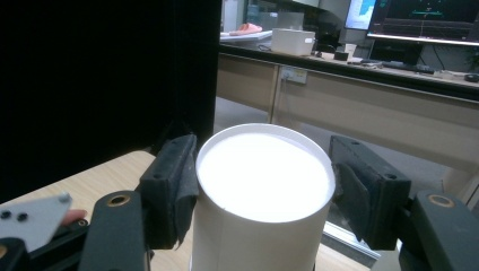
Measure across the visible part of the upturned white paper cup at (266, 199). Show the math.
Real size ≈ 4.3 cm
Edges: (200, 195), (328, 203)
Size in the image = √((328 - 200)² + (203 - 195)²) = 128 px
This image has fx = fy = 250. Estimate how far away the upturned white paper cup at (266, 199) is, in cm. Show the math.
Depth = focal length · real size / size in the image = 250 · 4.3 / 128 = 8.4 cm
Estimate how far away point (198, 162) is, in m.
0.091
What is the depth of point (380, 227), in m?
0.072
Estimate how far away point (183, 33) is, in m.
1.244
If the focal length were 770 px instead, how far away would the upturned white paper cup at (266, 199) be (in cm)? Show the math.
Depth = focal length · real size / size in the image = 770 · 4.3 / 128 = 25.9 cm
